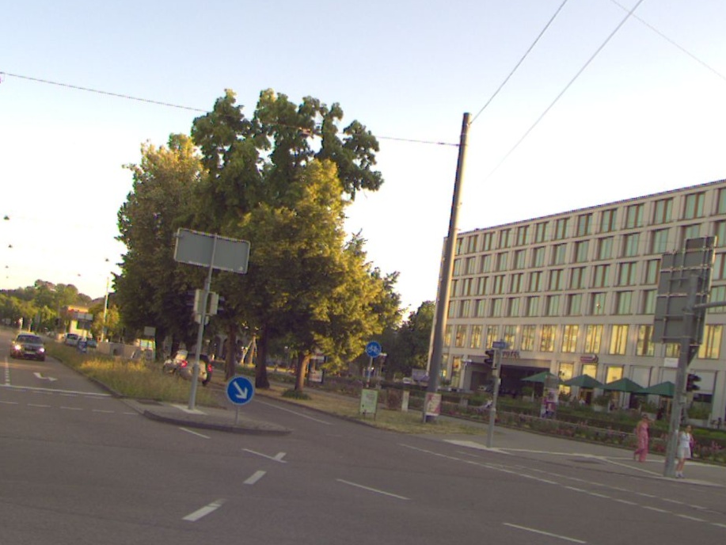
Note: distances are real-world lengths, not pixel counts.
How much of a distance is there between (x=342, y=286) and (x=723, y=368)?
49.1 metres

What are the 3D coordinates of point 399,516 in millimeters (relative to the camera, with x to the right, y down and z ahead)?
(398, 2603, 8454)

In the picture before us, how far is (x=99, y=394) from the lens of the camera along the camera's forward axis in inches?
892

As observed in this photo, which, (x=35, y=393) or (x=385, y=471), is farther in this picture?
(x=35, y=393)

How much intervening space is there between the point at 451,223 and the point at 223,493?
80.0 ft

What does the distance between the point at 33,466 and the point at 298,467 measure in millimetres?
4251

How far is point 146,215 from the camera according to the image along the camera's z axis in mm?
63811

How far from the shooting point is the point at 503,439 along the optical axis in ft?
95.1

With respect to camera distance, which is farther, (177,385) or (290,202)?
(290,202)

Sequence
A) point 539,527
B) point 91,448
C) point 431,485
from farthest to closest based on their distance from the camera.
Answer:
point 431,485
point 91,448
point 539,527

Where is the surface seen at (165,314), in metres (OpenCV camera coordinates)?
(-15.91, 3.20, 61.97)

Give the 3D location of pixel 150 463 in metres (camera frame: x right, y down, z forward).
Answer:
(-2.89, 2.47, 10.25)

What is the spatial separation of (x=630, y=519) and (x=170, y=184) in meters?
59.7

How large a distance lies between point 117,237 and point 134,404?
191 feet

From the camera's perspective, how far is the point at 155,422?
16.5m

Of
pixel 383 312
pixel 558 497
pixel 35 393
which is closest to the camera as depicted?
pixel 558 497

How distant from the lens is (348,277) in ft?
115

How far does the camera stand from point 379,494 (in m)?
10.1

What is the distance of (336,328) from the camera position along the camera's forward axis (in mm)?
35759

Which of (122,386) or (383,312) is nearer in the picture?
(122,386)

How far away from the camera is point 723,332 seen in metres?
70.6

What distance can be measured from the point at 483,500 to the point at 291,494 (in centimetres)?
335

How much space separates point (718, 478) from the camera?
2533cm
